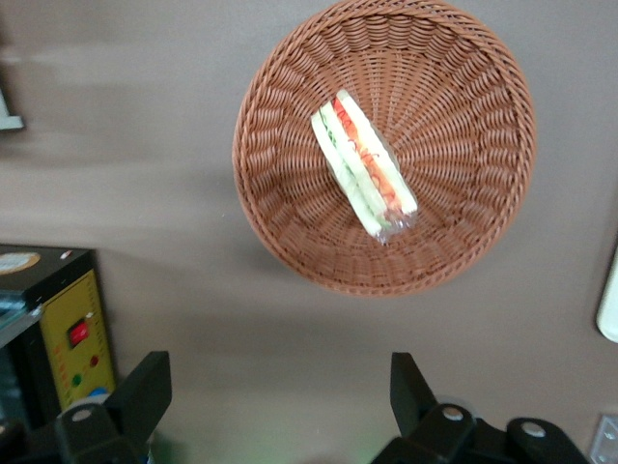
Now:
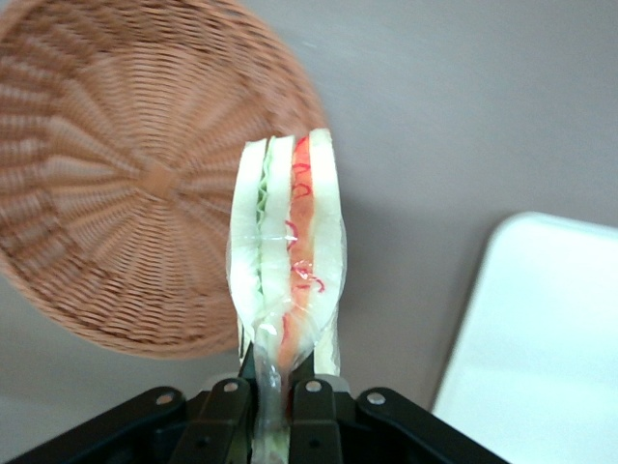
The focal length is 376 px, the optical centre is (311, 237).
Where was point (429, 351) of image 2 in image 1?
[595, 255]
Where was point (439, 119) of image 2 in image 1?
[598, 62]
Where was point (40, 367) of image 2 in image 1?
[275, 328]
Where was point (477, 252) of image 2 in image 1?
out of view
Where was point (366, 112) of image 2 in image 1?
[534, 71]
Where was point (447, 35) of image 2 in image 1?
out of view
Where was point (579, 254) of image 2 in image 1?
out of view
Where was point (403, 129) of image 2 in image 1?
[566, 78]
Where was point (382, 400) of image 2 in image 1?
on the gripper
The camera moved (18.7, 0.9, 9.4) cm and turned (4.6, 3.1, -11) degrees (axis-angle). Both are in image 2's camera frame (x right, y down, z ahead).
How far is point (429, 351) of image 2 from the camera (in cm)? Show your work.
In image 1: (595, 255)
Lens distortion: small
With the camera's turn undone = (595, 255) rotated by (-4.6, -3.1, 11) degrees = (557, 335)
Shift in x = 557 − 429 = 128 px
Pixels from centre = 557 − 311 = 246 px
Depth = (focal length × move right − pixels from centre × move ahead) / shift = (376 × 18.7 − 246 × 9.4) / 128 = (7031.2 − 2312.4) / 128 = 4718.8 / 128 = 36.9 cm
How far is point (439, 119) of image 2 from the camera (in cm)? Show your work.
In image 1: (598, 62)
Lens distortion: small
With the camera's turn undone = (598, 62) rotated by (-4.6, -3.1, 11) degrees = (583, 155)
Shift in x = 583 − 439 = 144 px
Pixels from centre = 583 − 311 = 272 px
Depth = (focal length × move right − pixels from centre × move ahead) / shift = (376 × 18.7 − 272 × 9.4) / 144 = (7031.2 − 2556.8) / 144 = 4474.4 / 144 = 31.1 cm
